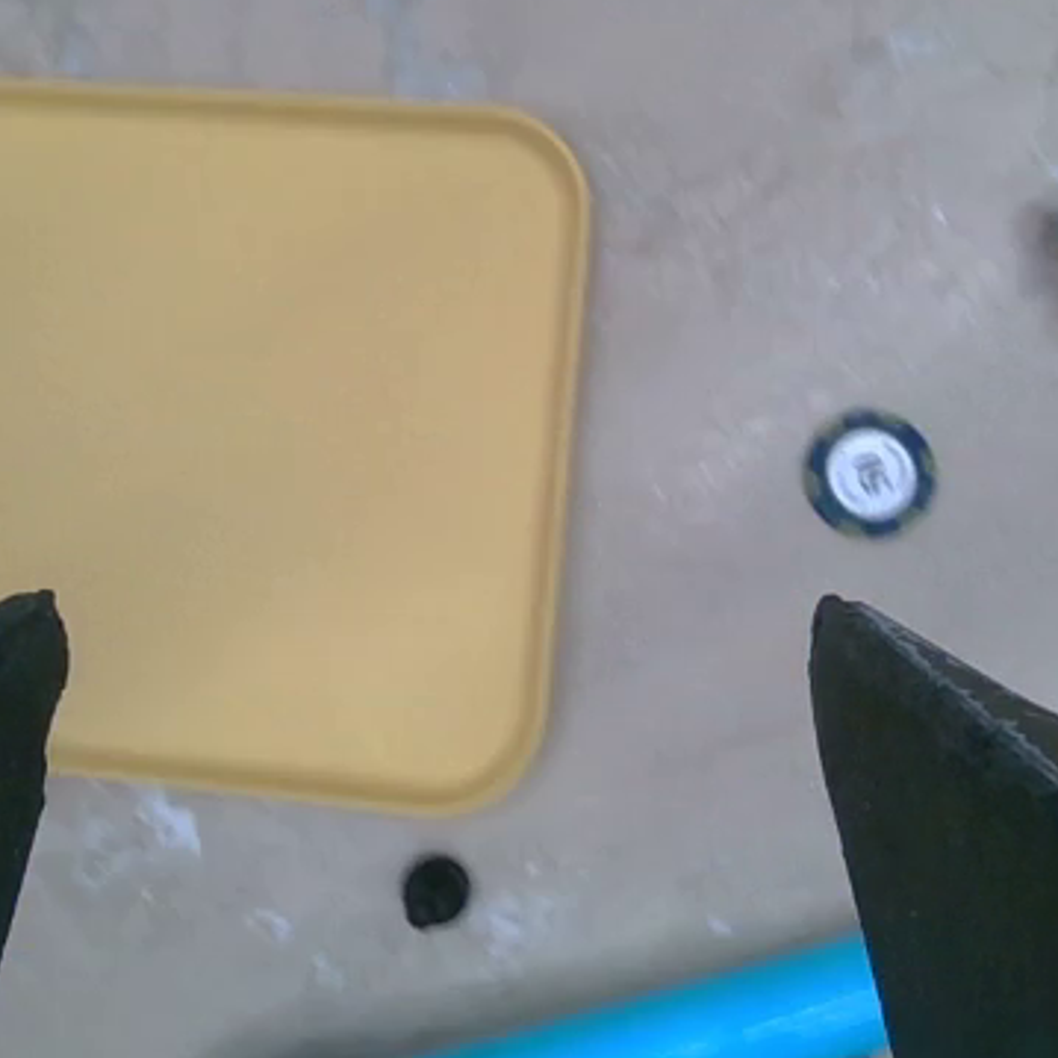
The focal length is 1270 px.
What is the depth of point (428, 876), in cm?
38.0
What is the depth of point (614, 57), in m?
0.416
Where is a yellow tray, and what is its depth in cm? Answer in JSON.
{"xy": [122, 349], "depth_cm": 41.4}
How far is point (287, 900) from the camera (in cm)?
39.0
